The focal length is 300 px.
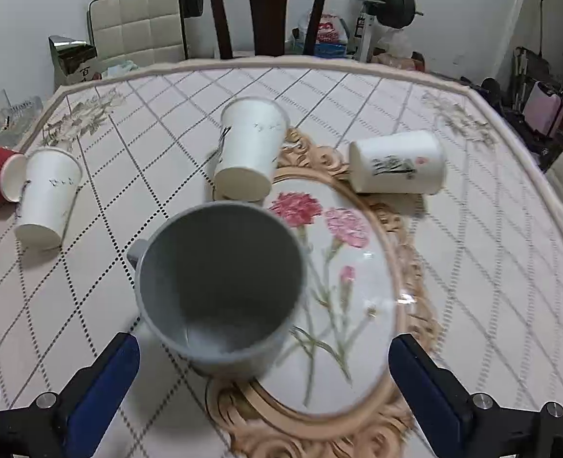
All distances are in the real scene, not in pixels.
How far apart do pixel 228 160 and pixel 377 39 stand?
2.081 metres

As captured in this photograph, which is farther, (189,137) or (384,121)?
(384,121)

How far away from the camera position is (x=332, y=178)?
31.4 centimetres

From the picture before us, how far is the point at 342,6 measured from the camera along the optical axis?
1.701 meters

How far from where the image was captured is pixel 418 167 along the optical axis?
263mm

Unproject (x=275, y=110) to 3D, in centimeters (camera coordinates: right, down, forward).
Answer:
(-0.5, -11.6, 27.9)

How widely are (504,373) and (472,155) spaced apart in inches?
12.16

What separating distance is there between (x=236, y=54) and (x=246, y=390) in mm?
2219

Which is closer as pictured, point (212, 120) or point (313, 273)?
point (313, 273)

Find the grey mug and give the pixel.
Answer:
[217, 289]

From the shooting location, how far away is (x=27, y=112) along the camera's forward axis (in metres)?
0.383

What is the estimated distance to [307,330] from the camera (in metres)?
0.218

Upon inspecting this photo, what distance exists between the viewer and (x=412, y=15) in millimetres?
1411

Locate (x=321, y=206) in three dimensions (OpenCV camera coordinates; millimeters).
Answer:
(38, -22, 290)

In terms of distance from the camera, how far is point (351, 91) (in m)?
0.439

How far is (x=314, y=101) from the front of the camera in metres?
0.407

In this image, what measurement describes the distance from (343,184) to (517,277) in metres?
0.229

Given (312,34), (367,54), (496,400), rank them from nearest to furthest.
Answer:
(496,400), (312,34), (367,54)
